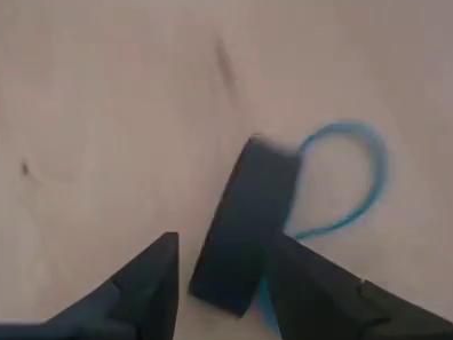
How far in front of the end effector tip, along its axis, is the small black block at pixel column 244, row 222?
0.5 in
